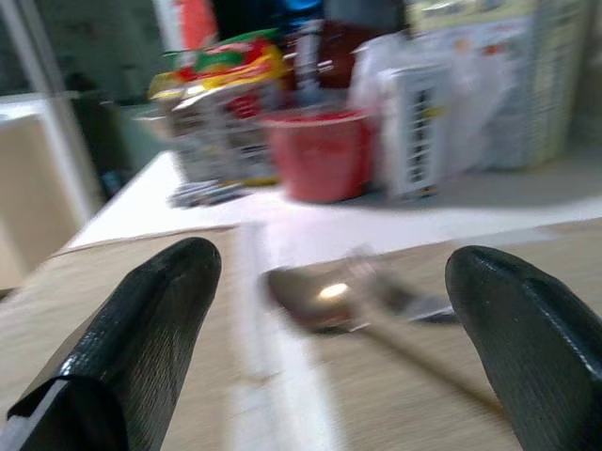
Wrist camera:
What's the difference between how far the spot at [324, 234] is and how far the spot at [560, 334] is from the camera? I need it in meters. 0.253 m.
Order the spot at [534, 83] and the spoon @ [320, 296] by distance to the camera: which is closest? The spoon @ [320, 296].
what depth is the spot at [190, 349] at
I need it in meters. 0.088 m.
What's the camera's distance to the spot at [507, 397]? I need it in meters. 0.077 m.
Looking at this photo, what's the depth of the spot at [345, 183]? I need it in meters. 0.363 m.
